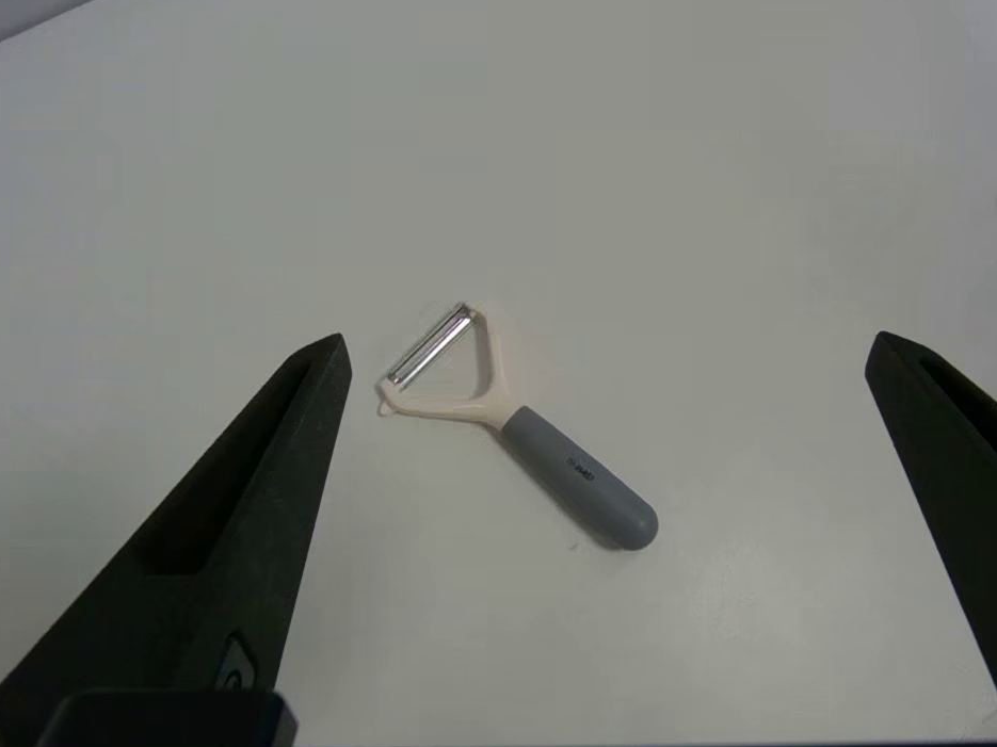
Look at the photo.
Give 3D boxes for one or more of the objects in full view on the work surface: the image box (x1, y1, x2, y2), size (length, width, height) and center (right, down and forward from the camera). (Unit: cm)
gray handled vegetable peeler: [377, 303, 658, 550], [14.2, 5.6, 2.1], [1.7, 2.4, 32.3] cm

